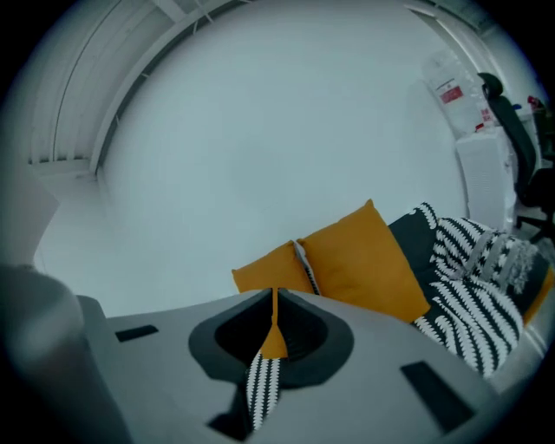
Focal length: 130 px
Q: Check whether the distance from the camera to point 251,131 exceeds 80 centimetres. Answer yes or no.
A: no
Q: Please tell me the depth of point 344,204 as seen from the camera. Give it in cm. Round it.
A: 54
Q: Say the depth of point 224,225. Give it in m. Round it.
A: 0.66
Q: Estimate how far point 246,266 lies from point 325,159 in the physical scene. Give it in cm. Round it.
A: 65
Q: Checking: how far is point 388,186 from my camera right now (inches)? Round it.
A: 19
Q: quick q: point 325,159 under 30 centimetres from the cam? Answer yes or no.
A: no
